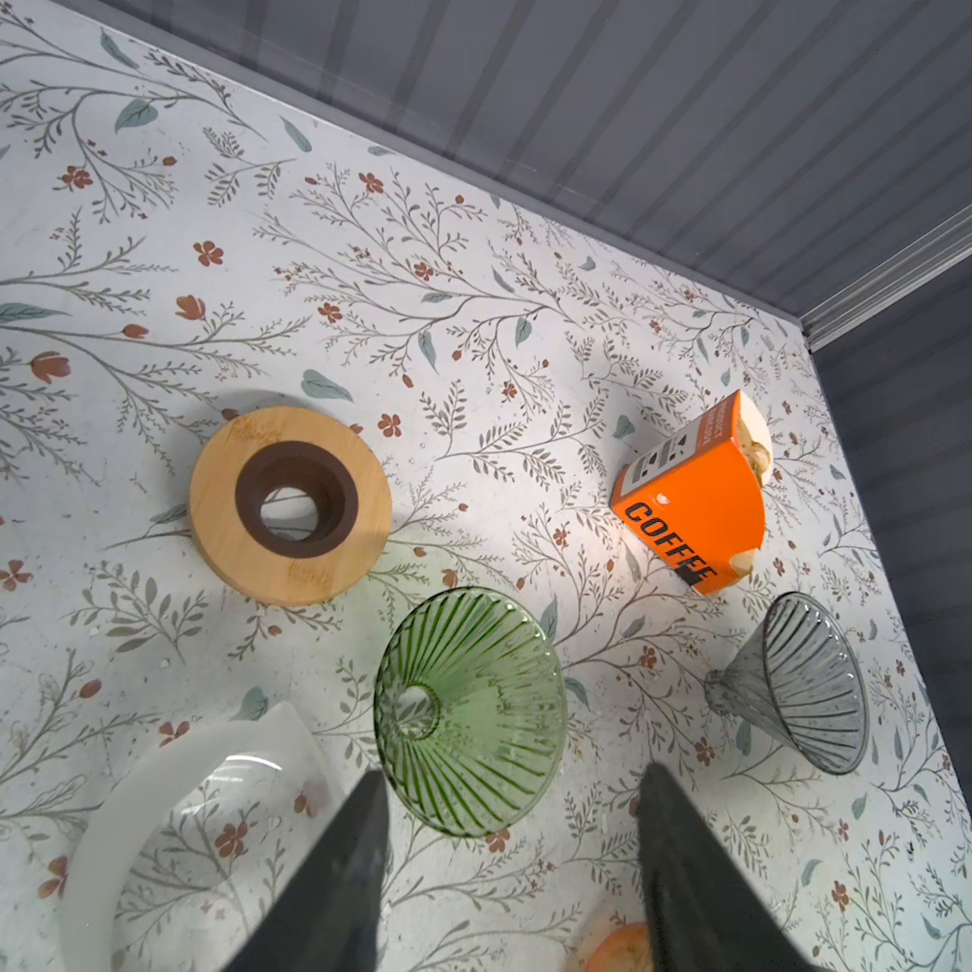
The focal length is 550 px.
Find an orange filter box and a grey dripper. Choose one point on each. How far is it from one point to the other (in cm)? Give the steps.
Orange filter box: at (692, 496), depth ≈ 39.3 cm
Grey dripper: at (794, 681), depth ≈ 41.0 cm
Gap in the image plane ≈ 15.3 cm
Depth gap = 41.0 - 39.3 = 1.7 cm
Straight-line distance = √(gap in the image plane² + depth gap²) = √(15.3² + 1.7²) = 15.4 cm
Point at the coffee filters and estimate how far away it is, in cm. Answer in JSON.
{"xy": [757, 454], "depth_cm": 39.1}
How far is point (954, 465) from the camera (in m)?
0.66
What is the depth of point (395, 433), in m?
0.36
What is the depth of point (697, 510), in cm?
39.8
